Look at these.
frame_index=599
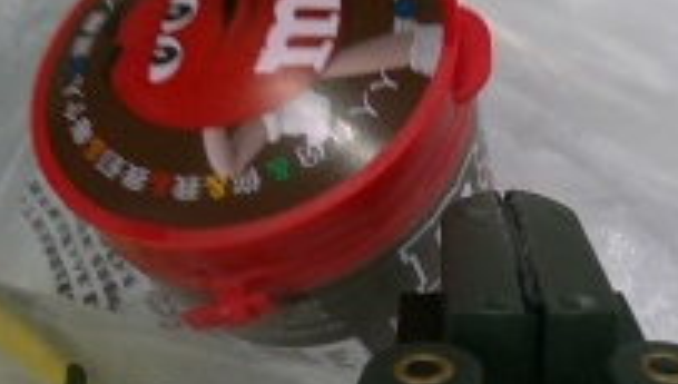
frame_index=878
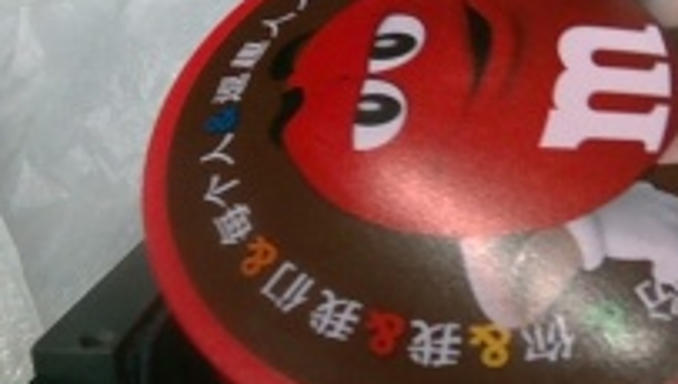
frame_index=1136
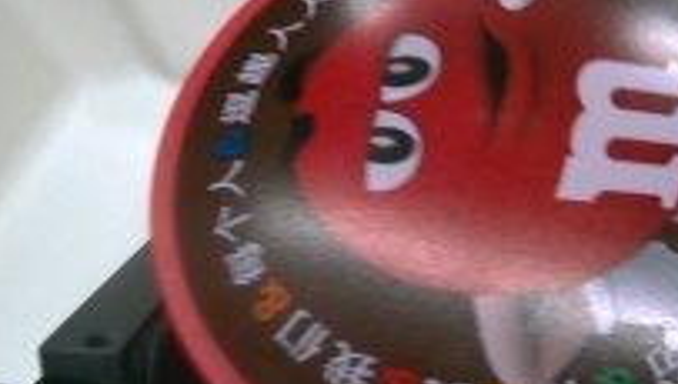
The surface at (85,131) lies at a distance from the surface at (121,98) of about one centimetre.
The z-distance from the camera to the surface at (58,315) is sixteen centimetres.
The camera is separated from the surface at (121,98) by eighteen centimetres.
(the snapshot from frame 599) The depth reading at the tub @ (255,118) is ten centimetres.
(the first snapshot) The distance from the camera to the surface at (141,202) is ten centimetres.
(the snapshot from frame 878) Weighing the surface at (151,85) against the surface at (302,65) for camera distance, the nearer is the surface at (302,65).
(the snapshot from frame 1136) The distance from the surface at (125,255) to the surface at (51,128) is four centimetres.
